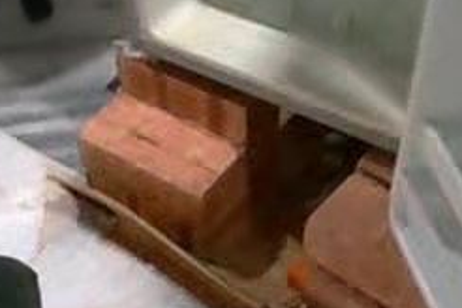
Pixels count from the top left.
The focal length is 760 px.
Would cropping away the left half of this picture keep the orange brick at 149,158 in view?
No
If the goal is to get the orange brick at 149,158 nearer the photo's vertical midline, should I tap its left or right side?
Left
